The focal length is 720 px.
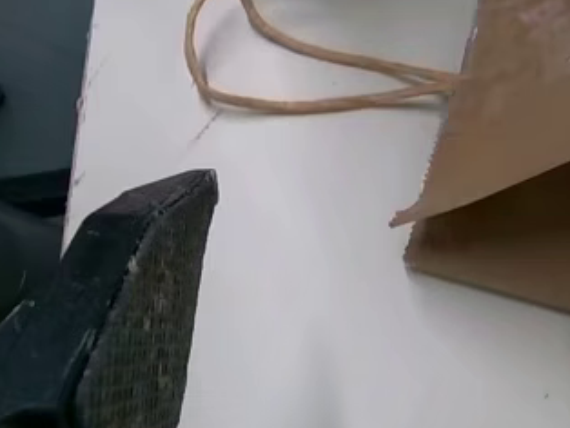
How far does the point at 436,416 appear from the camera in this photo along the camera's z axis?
0.179 meters

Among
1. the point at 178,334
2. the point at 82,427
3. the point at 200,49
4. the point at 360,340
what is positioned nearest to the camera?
the point at 82,427

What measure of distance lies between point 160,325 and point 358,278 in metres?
0.123

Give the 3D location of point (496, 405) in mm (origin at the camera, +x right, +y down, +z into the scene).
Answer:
(52, 47, 179)

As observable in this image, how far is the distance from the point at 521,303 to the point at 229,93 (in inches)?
4.49

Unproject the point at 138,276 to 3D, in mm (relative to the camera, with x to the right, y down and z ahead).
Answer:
(-15, 6, 75)

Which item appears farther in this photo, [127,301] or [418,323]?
[418,323]

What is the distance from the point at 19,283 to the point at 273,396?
0.808ft

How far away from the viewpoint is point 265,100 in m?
0.234

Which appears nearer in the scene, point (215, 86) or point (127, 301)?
point (127, 301)

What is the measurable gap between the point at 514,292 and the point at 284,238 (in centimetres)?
6.5

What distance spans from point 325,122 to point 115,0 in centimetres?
9.9

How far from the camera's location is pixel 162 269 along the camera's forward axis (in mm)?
82

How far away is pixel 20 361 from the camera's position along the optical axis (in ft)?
0.211

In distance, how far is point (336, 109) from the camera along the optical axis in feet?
0.753

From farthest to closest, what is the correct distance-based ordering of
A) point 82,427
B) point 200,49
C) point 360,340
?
point 200,49 → point 360,340 → point 82,427

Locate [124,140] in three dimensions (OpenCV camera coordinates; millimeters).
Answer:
(-51, -24, 232)

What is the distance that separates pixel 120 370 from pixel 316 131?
0.163 meters

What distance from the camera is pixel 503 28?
0.218 metres

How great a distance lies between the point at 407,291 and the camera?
196 millimetres

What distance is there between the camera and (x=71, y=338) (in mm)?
66

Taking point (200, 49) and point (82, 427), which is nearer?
point (82, 427)

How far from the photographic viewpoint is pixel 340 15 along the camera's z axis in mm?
250
